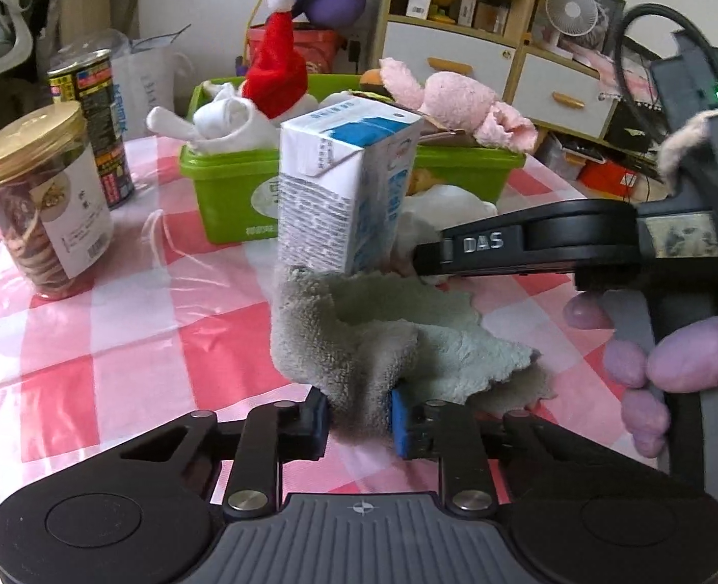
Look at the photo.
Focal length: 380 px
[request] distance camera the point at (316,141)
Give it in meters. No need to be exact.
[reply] 0.14
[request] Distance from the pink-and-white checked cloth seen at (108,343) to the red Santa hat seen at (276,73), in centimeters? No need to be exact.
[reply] 20
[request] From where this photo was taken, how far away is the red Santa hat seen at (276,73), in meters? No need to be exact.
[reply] 0.23
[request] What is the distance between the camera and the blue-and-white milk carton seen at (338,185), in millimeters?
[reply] 146
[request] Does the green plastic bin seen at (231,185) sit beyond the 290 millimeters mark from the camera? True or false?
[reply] False.
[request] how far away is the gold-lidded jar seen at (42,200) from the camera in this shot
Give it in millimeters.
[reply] 151
